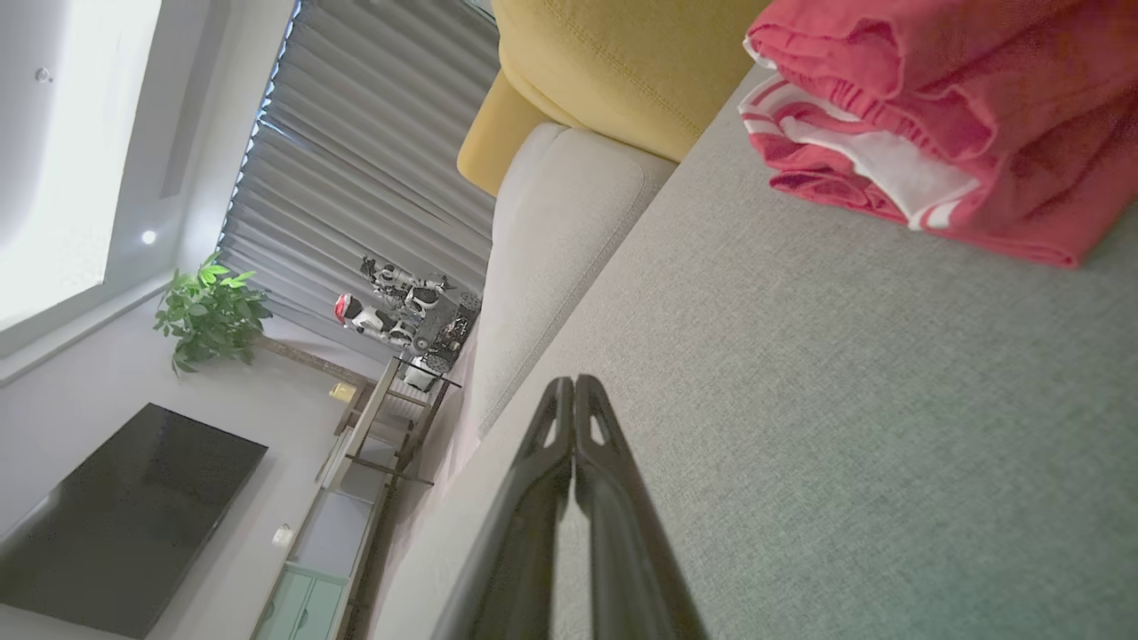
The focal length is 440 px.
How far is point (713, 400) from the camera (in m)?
0.218
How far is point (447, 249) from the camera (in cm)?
384.0
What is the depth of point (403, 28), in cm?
305.2
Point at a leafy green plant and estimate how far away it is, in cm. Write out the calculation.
Pixel: (208, 315)
Endpoints: (193, 274), (231, 359)
Apparent size = √((231 - 193)² + (359 - 274)²) = 93 px
True size ≈ 67.2 cm
Depth = focal length · true size / apparent size = 440 · 67.2 / 93 = 317.9 cm
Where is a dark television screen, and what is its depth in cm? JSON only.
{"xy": [124, 515], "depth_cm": 207.1}
